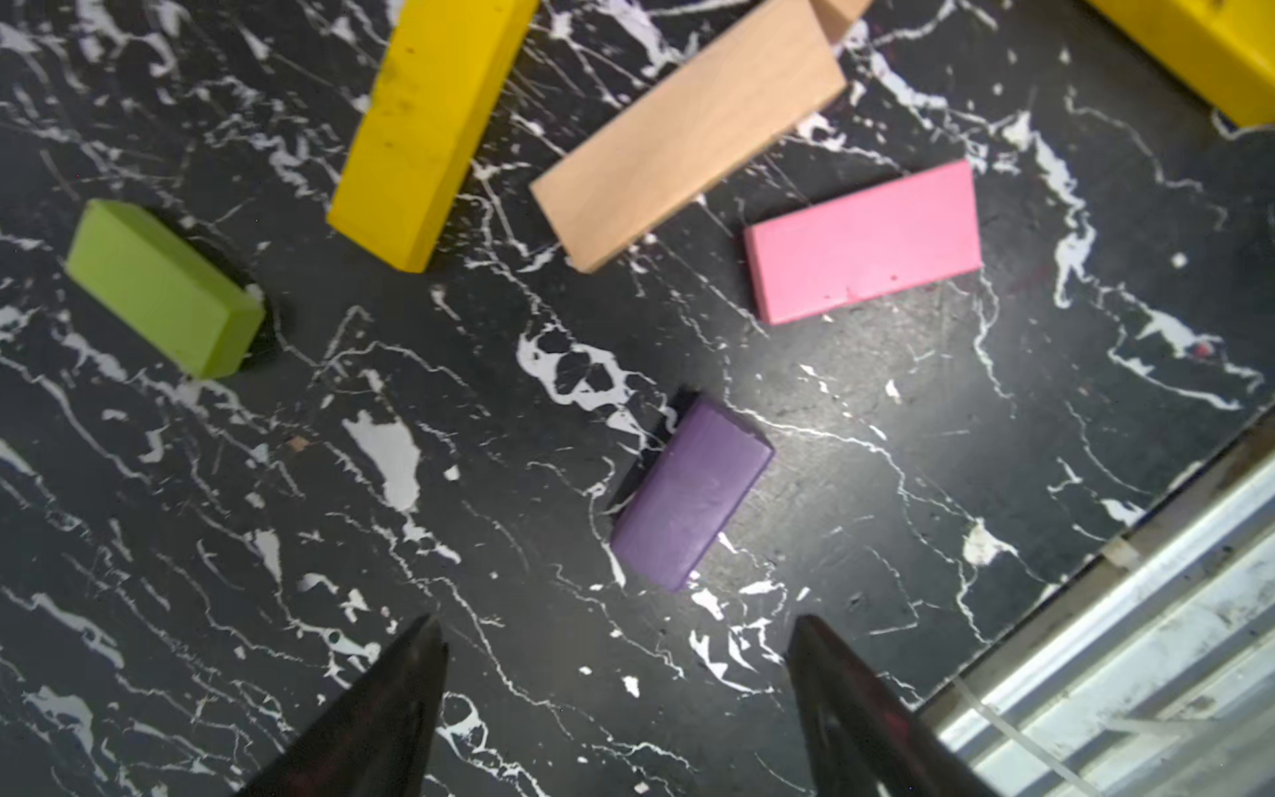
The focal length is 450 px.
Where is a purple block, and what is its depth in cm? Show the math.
Pixel: (689, 493)
Opposite edges: (635, 569), (740, 419)
Apparent size = sqrt((740 - 635)^2 + (569 - 419)^2) = 183 px
Physical size: about 6.2 cm
Depth = focal length * physical size / apparent size = 450 * 6.2 / 183 = 15.2 cm
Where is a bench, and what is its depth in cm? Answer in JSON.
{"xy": [208, 551], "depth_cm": 19.8}
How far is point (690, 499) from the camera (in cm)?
15.1
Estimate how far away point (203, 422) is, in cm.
18.4
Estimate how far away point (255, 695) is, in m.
0.212
